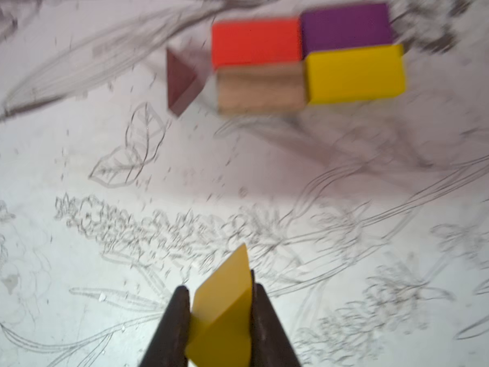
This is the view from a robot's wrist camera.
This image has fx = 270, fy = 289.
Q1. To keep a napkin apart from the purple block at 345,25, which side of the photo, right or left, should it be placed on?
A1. Left

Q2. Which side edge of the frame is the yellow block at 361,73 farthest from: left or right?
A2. Left

